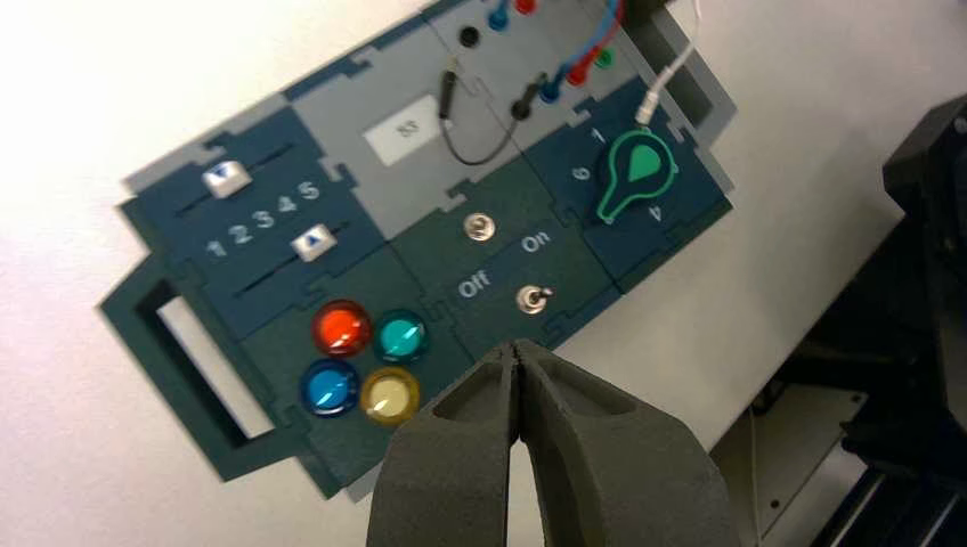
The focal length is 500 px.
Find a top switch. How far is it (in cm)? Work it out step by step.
Location: (226, 177)
Edges: (208, 189), (243, 167)
Size in pixels = √((243 - 208)² + (189 - 167)²) = 41 px
Physical size ≈ 2.2 cm
Distance from the camera = focal length × physical size / size in pixels = 500 × 2.2 / 41 = 26.8 cm
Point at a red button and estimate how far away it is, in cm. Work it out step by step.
Location: (340, 321)
Edges: (313, 327), (371, 327)
Size in pixels = 371 - 313 = 58 px
Physical size ≈ 3.1 cm
Distance from the camera = focal length × physical size / size in pixels = 500 × 3.1 / 58 = 26.7 cm
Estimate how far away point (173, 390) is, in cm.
26.3
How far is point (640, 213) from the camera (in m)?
0.313
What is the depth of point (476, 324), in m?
0.289
